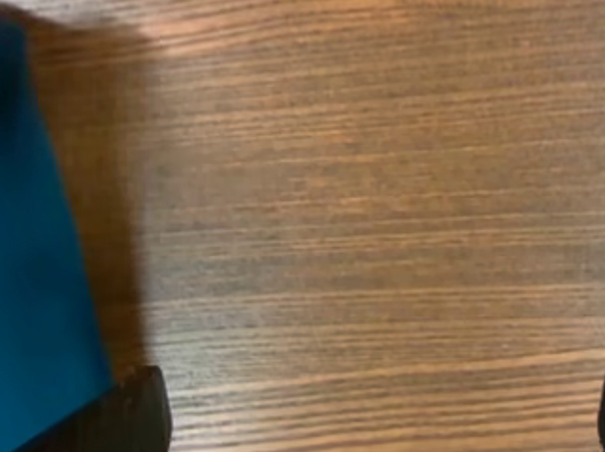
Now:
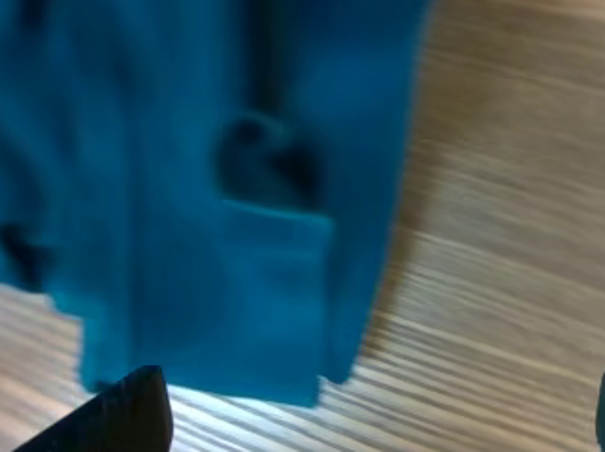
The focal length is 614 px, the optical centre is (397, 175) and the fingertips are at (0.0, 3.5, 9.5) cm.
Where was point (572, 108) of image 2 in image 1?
[223, 137]
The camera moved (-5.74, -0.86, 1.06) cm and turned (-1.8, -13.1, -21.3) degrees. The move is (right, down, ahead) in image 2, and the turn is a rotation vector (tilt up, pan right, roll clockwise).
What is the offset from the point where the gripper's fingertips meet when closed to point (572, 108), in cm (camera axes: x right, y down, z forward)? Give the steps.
In image 1: (223, 137)
Lens distortion: small
With the camera's turn undone = (223, 137) rotated by (1.8, 13.1, 21.3) degrees = (392, 86)
Parallax in x = 392 − 572 = -180 px
Pixels from centre = 392 − 397 = -5 px
Depth = (focal length × move right − pixels from centre × move ahead) / parallax = (614 × (-5.74) − (-5) × 1.06) / (-180) = (-3524.36 − (-5.3)) / (-180) = -3519.06 / (-180) = 19.6 cm
Right of the camera = (x − centre x) × depth / focal length = (572 − 397) × 19.6 / 614 = 5.6 cm
Down from the camera = (y − centre y) × depth / focal length = (108 − 175) × 19.6 / 614 = -2.1 cm
Offset = (right, down, depth) − fingertips = (5.6, -2.1, 19.6) − (0.0, 3.5, 9.5) = (5.6, -5.6, 10.1) cm
Between the fingers? no
